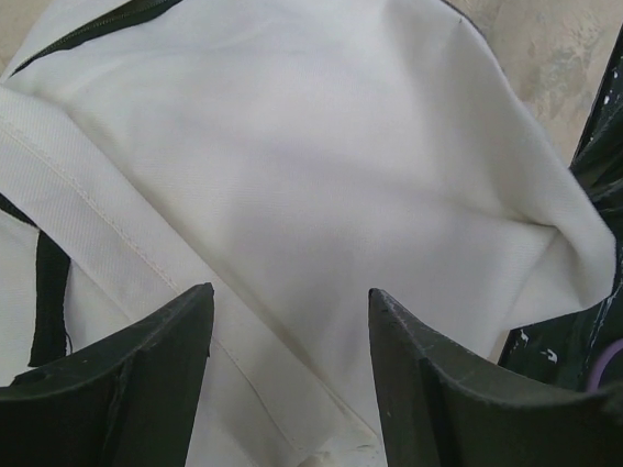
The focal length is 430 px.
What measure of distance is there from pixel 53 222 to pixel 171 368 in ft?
0.329

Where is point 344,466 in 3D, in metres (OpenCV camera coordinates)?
(0.015, 0.106, 0.196)

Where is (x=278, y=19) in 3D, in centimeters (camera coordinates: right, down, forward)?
(-1.6, -10.6, 21.1)

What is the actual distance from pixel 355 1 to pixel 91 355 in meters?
0.200

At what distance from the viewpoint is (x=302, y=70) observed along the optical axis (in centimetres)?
20.2

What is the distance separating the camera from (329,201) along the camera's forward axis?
0.193 meters

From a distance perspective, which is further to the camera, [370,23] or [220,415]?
[370,23]

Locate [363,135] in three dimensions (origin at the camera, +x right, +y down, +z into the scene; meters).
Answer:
(0.024, -0.046, 0.200)

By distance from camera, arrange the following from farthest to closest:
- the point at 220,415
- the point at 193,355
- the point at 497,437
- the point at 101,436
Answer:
1. the point at 220,415
2. the point at 193,355
3. the point at 101,436
4. the point at 497,437

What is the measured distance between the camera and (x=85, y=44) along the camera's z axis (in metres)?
0.208

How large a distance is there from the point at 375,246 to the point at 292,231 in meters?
0.038

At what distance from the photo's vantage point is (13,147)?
0.562 ft

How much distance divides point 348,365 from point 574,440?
159 millimetres

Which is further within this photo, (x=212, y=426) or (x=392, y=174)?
(x=392, y=174)

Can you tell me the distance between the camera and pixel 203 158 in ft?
0.612

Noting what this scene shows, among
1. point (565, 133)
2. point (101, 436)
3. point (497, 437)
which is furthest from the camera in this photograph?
point (565, 133)

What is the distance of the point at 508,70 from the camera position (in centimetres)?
35.5

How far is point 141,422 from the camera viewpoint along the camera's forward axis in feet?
0.284

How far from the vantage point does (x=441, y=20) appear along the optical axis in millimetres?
192

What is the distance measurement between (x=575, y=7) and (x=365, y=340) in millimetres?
358

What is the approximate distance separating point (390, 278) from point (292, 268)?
4.4 cm

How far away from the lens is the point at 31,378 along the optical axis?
0.073 metres
